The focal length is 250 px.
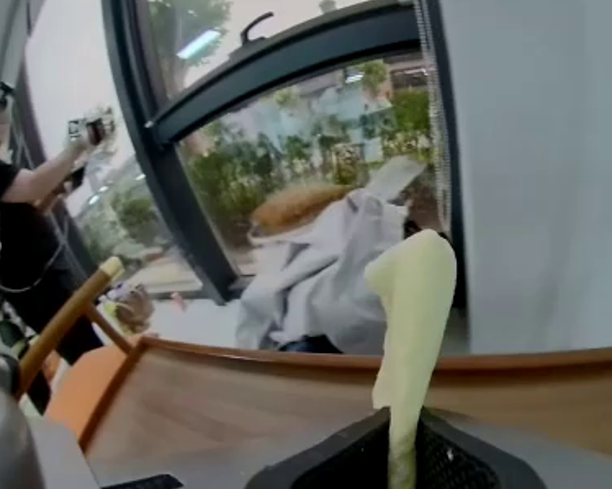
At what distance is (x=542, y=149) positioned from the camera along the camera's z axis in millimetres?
173

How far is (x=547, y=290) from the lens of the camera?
0.220 metres

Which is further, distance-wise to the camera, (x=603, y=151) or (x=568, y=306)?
(x=568, y=306)

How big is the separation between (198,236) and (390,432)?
3.266ft

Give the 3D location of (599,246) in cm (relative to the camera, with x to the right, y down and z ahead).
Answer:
(34.5, -1.7, 16.2)

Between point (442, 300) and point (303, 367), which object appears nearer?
point (442, 300)

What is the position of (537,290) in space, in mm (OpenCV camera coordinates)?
(302, 52, 228)

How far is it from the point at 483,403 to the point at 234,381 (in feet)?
0.786

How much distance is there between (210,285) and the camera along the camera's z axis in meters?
1.007

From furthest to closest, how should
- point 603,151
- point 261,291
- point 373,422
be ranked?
point 261,291, point 603,151, point 373,422

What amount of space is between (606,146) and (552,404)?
26.6 cm

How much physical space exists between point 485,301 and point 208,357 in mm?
372

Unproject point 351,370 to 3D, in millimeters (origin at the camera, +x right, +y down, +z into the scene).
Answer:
(33, 106, 191)

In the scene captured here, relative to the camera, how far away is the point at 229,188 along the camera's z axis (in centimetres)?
108.5

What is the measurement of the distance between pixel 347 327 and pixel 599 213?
0.386 metres

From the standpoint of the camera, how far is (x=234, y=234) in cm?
110.3

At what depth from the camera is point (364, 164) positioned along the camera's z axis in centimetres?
78.7

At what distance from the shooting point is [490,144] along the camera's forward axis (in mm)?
201

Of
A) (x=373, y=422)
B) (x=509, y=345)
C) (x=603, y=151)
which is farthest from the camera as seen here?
(x=509, y=345)

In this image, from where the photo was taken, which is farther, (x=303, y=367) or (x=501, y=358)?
(x=303, y=367)

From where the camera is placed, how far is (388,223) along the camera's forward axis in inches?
15.42

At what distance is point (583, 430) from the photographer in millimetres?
59

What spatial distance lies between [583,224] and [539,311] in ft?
0.478
